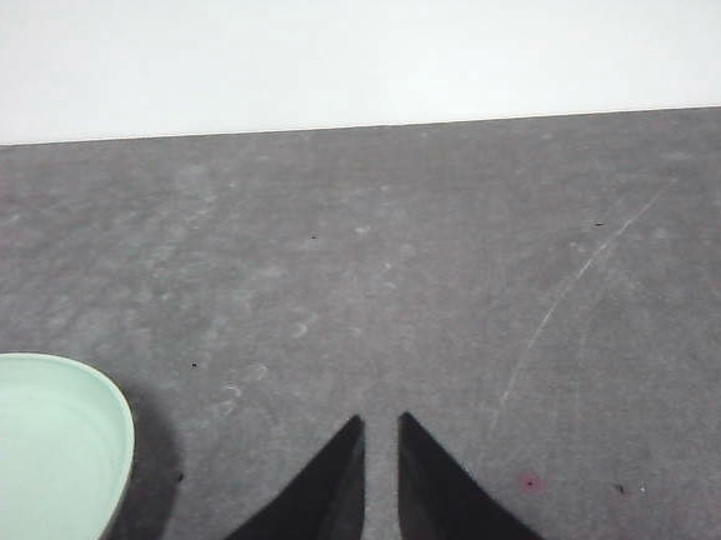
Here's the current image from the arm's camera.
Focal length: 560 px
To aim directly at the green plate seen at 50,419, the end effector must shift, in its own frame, down.
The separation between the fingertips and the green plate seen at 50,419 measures 239 millimeters.
